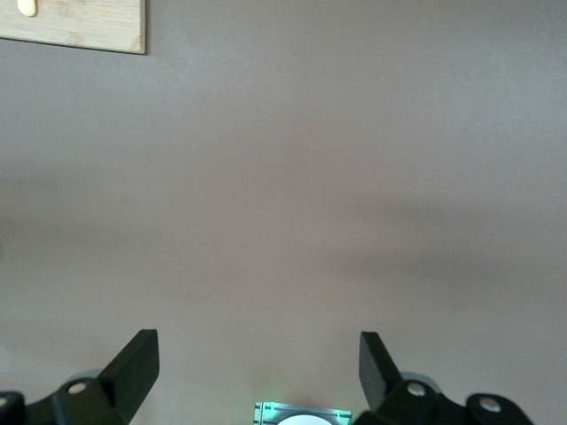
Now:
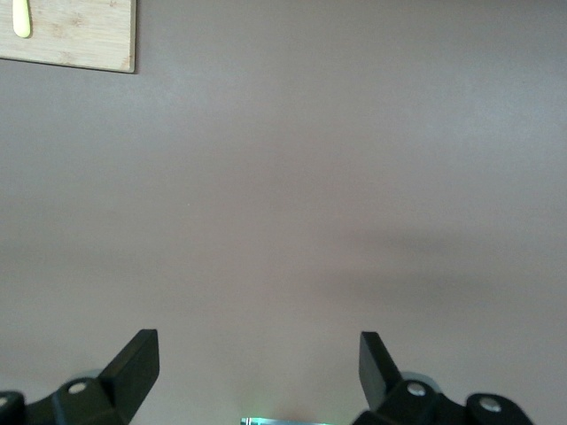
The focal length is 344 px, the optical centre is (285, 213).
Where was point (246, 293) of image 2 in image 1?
[261, 281]
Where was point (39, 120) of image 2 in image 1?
[48, 104]
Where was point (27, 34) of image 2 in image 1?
[33, 12]
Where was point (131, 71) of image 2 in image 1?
[142, 52]
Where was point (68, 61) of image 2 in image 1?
[76, 42]
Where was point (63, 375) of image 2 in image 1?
[78, 359]
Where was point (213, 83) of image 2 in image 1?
[227, 65]
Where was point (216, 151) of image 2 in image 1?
[231, 137]
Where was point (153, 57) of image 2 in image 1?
[164, 37]
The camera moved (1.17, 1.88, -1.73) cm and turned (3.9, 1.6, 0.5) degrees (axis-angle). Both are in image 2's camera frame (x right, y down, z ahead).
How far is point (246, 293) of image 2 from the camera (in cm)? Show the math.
Match in image 1: (261, 281)
Lens distortion: small
Corrected for the turn = (261, 281) rotated by (-3.9, -1.6, -0.5) degrees = (252, 306)
Shift in y = 306 - 293 = 13 px
Pixels from centre = 306 - 213 = 93 px
Depth = (focal length · move down - pixels from centre · move ahead) / shift = (344 · 1.88 - 93 · (-1.73)) / 13 = (646.72 - (-160.89)) / 13 = 807.61 / 13 = 62.1 cm
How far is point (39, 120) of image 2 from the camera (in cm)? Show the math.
Match in image 1: (48, 104)
Lens distortion: small
Corrected for the turn = (48, 104) rotated by (-3.9, -1.6, -0.5) degrees = (37, 129)
Shift in y = 129 - 120 = 9 px, too small to triangulate
Depth by eye ≈ 55.5 cm
